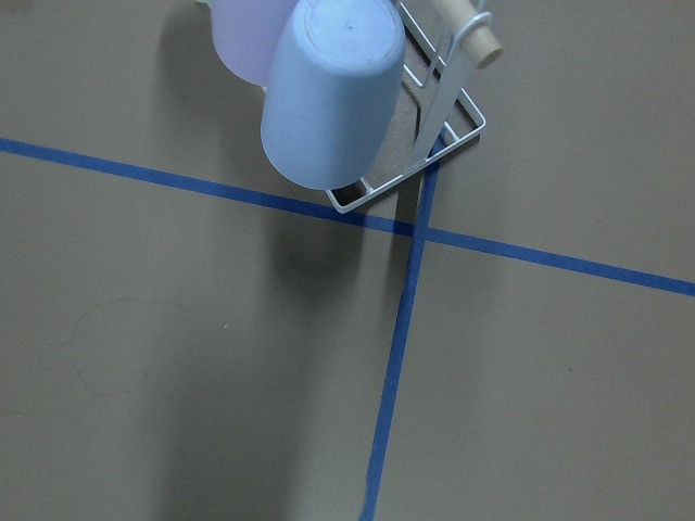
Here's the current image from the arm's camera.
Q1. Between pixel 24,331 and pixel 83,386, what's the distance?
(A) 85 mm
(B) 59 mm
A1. B

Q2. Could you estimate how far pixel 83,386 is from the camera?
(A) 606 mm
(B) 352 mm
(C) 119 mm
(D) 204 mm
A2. B

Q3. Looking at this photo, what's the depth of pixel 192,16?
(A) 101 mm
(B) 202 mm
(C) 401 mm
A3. C

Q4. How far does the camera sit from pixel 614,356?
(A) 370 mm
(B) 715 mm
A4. A

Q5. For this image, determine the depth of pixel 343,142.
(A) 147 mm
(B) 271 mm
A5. B

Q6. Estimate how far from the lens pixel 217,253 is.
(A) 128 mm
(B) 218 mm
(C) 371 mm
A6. C

